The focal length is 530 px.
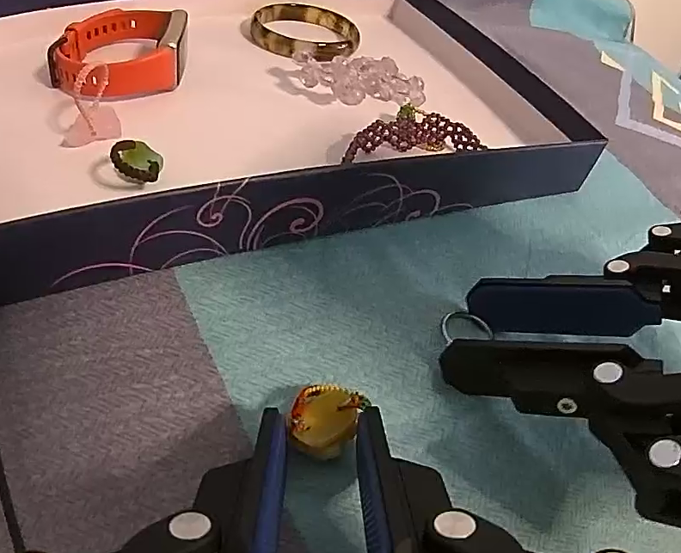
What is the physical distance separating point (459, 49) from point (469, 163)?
14.3cm

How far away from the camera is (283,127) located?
0.695 feet

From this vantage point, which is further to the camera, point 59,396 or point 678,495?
point 59,396

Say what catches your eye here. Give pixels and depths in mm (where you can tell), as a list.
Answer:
- yellow beaded ring [323, 427]
- dark blue tray [210, 229]: 147 mm
- green ring [137, 162]
- maroon beaded bracelet [412, 136]
- clear bead bracelet [365, 78]
- orange watch [115, 52]

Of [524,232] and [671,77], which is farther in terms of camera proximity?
[671,77]

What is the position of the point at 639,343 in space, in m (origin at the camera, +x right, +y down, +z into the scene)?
(0.115, 0.025, 0.179)

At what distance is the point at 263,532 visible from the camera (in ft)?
0.26

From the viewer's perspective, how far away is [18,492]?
100mm

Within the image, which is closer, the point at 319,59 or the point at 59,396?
the point at 59,396

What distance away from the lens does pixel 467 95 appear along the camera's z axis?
0.902 ft

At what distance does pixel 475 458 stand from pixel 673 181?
24.9 cm

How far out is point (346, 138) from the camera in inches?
8.55

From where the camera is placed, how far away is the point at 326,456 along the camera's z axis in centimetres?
12.2

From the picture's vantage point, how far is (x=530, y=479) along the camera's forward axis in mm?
133

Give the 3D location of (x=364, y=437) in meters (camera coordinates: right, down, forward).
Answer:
(0.005, 0.034, 0.110)

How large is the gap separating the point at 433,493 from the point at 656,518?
53 mm

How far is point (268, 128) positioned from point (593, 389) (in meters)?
0.16

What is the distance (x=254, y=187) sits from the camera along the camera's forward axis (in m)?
0.14
